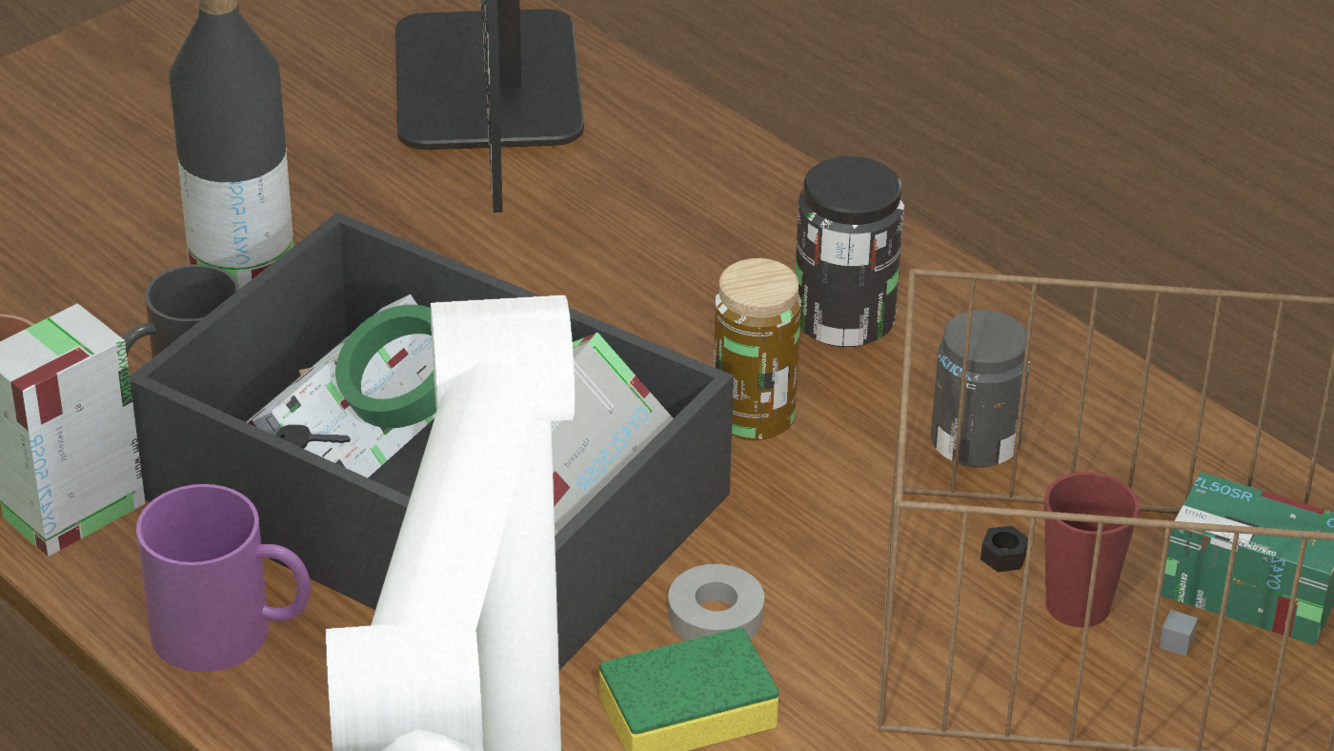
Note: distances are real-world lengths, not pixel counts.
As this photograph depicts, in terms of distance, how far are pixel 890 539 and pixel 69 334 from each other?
25.31 inches

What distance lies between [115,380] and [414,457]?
258 mm

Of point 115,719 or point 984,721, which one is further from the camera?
point 115,719

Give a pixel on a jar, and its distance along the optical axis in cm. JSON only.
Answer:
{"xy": [849, 251], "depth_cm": 246.5}

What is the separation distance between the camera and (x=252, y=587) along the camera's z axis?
2.21 meters

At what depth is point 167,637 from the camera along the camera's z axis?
7.265 ft

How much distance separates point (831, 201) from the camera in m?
2.45

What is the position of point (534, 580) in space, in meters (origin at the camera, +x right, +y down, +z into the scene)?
(-0.081, 0.124, 1.840)

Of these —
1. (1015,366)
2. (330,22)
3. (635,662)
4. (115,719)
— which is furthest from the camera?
(115,719)

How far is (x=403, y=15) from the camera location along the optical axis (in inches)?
115.17

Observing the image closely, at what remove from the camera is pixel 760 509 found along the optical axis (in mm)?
2375

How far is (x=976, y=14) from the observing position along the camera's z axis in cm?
430.3

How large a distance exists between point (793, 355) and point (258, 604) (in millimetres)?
472

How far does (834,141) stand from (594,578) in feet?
6.24

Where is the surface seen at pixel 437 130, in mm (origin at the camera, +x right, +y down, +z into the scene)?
(-208, -223, 2757)

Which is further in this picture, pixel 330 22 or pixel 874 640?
pixel 330 22

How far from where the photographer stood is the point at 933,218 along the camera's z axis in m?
3.92

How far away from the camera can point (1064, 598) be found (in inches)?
88.98
